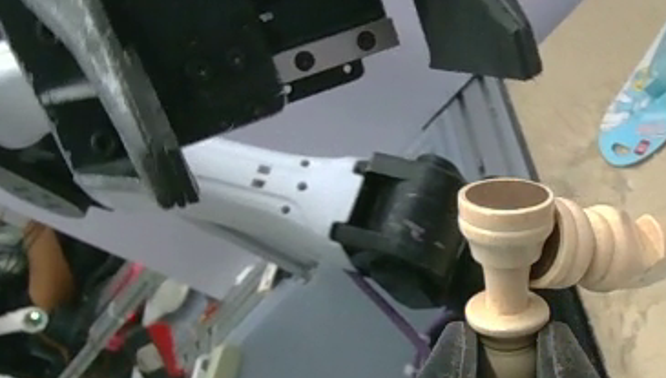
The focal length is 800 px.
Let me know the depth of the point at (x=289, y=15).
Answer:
250 mm.
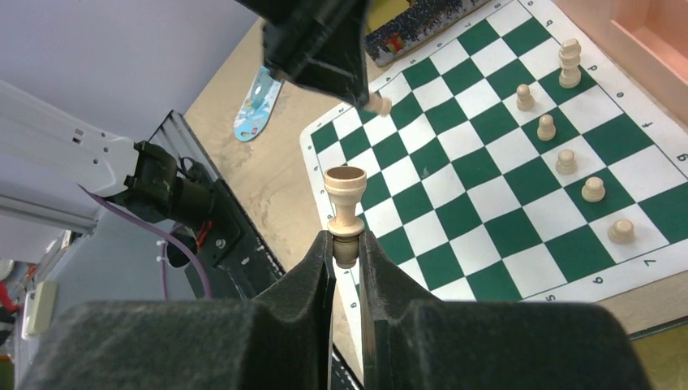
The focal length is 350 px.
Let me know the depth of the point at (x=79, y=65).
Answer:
582 mm.
